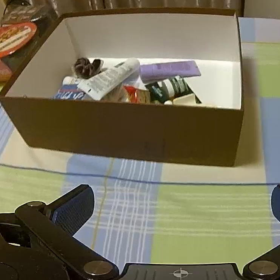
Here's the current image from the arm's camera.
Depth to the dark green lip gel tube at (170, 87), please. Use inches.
18.0 inches

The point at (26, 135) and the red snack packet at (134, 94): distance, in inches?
7.5 inches

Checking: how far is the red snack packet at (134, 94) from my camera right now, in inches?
17.5 inches

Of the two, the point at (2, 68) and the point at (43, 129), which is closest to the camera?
the point at (43, 129)

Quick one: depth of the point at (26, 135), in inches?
17.1 inches

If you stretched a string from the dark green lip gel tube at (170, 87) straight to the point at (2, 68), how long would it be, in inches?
14.2 inches

